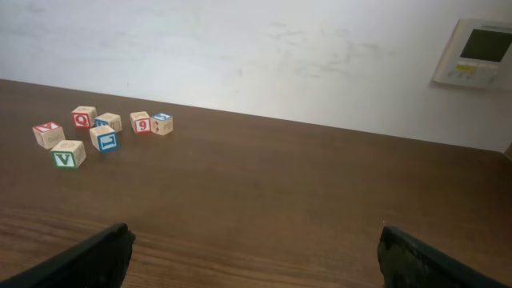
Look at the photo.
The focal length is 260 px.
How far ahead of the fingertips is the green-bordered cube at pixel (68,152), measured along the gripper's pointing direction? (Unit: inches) 10.1 in more.
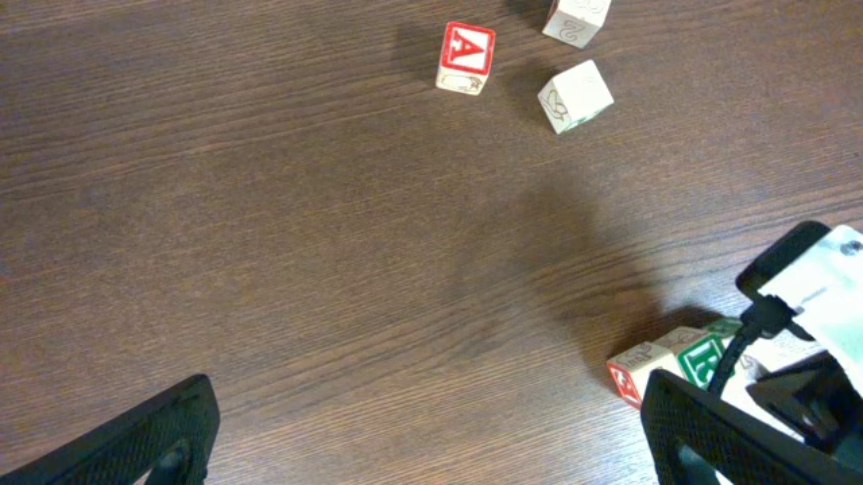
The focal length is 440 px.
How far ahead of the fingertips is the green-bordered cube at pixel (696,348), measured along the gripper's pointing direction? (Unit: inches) 5.5 in more.
